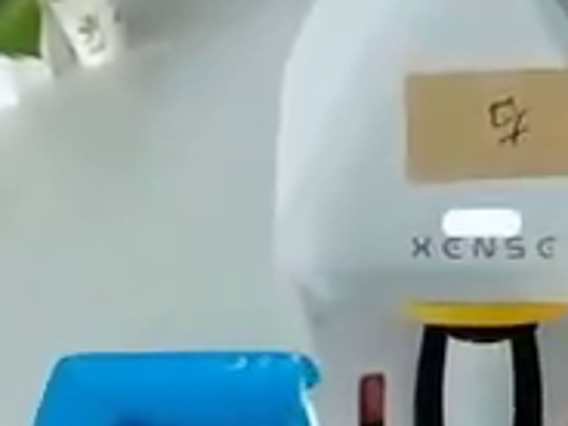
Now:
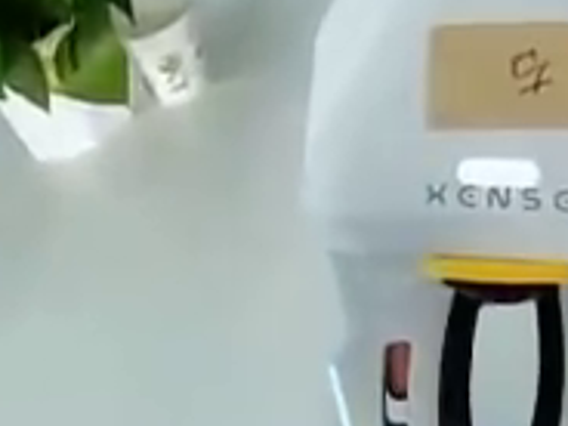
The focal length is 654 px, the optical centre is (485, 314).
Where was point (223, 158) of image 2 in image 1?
[122, 113]
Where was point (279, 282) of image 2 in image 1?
[142, 222]
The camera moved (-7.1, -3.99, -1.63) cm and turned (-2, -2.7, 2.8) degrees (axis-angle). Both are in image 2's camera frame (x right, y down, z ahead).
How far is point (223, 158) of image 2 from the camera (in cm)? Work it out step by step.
Match in image 1: (122, 113)
Lens distortion: too large to triangulate
Depth ≈ 46.5 cm
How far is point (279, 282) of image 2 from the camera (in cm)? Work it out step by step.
Match in image 1: (142, 222)
Lens distortion: too large to triangulate
Depth ≈ 38.5 cm
